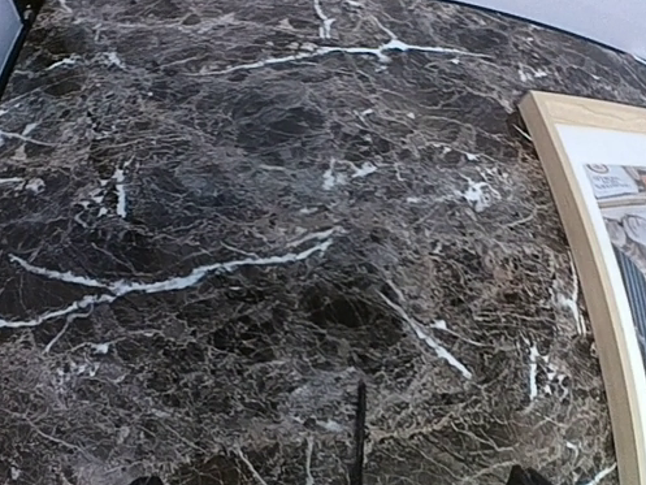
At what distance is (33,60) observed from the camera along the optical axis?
0.322m

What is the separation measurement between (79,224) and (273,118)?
0.532 ft

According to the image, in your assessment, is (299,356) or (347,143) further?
(347,143)

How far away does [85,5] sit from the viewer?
1.162 feet

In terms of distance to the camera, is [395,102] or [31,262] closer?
[31,262]

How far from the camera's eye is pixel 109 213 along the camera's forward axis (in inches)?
11.13

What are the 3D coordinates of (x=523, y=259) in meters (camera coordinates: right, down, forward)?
(0.155, 0.012, 0.322)

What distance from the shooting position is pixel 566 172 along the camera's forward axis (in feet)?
1.099

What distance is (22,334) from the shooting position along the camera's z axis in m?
0.242

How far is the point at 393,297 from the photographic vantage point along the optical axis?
29.3cm

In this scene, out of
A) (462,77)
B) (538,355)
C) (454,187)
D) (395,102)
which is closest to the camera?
(538,355)

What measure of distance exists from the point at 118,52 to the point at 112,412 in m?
0.290

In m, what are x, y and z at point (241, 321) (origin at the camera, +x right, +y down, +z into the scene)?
(-0.051, 0.049, 0.271)

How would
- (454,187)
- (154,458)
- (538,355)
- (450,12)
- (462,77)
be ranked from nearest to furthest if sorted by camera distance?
(154,458), (538,355), (454,187), (462,77), (450,12)

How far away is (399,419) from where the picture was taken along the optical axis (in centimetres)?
26.3

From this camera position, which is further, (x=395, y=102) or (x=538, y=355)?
(x=395, y=102)

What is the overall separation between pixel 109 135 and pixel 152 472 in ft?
0.781

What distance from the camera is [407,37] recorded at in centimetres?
39.3

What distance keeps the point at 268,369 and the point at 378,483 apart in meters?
0.099

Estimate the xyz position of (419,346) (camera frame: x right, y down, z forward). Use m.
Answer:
(0.063, 0.068, 0.283)

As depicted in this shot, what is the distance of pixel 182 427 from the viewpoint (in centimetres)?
24.1

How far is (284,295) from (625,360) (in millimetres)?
264

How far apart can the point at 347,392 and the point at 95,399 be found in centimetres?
15.8
